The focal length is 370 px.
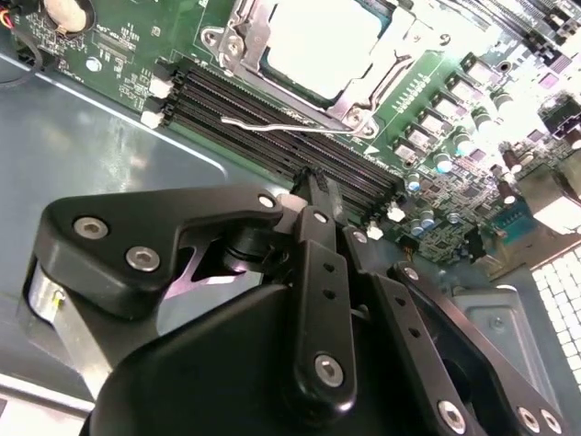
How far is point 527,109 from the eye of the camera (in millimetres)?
181

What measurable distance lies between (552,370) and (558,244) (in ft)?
0.220

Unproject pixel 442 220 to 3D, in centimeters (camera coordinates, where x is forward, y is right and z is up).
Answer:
(23.9, 10.0, -0.1)

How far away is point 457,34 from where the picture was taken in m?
0.161

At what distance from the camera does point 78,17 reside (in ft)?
0.573

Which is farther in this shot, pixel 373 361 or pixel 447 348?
pixel 447 348

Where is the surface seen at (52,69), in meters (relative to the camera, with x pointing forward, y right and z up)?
(0.200, -0.133, 0.083)

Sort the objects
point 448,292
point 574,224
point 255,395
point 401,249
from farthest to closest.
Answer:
point 401,249, point 448,292, point 574,224, point 255,395

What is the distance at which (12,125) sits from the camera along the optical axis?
173mm

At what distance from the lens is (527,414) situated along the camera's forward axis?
3.15 inches

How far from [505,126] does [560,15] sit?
5.4 centimetres

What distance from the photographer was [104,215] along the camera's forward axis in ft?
0.251

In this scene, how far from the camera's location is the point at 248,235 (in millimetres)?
108

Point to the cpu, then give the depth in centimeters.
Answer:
(318, 39), 16.4 centimeters

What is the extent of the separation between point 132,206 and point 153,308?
0.080ft

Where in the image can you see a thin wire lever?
(272, 126)

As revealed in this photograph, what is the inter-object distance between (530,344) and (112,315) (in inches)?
7.86

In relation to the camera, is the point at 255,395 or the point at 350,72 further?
the point at 350,72

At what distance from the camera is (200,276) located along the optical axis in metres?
0.104
